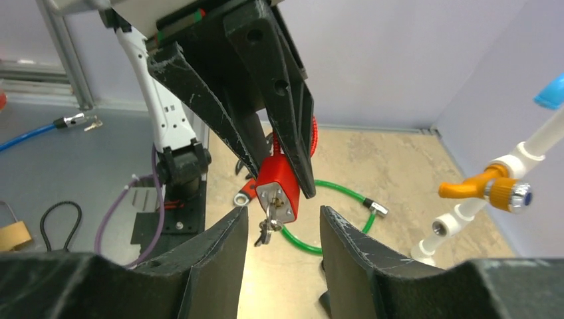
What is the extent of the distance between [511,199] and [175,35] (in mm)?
357

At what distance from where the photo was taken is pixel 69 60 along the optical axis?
0.620 m

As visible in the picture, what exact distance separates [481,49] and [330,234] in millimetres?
908

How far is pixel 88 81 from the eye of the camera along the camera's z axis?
0.688 m

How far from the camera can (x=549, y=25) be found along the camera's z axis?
63.9 centimetres

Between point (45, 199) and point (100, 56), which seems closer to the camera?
point (45, 199)

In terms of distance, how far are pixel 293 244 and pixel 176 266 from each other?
534 millimetres

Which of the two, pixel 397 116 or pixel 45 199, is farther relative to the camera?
pixel 397 116

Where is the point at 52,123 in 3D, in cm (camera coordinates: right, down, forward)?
(-53.6, -9.2, 65.1)

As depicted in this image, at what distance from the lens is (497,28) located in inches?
28.96

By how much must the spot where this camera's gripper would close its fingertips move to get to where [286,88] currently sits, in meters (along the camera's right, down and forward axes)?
(0.001, -0.069, 0.014)

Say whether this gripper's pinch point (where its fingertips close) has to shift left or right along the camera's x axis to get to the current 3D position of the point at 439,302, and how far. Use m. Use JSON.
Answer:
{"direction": "right", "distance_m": 0.023}

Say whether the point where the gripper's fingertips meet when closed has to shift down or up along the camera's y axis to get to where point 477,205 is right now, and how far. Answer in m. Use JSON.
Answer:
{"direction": "down", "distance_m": 0.041}

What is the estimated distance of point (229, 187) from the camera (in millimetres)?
642

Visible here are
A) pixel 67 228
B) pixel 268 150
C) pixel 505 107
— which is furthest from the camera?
pixel 505 107

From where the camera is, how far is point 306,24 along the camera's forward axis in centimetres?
67.3

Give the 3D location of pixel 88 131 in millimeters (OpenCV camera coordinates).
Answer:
(-457, -73, 658)

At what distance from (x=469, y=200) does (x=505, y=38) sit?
536 millimetres

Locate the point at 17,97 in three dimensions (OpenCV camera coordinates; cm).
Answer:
(-64.5, -15.8, 68.3)

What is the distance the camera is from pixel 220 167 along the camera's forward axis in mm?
674

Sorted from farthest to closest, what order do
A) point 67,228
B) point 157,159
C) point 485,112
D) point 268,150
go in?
point 485,112 > point 157,159 > point 67,228 > point 268,150

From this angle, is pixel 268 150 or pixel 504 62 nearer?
pixel 268 150

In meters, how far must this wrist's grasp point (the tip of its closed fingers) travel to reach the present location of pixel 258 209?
0.483

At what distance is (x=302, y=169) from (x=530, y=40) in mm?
805

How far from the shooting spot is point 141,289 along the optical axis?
0.044 metres

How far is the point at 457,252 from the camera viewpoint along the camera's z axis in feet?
2.109

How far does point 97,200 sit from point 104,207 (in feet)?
0.073
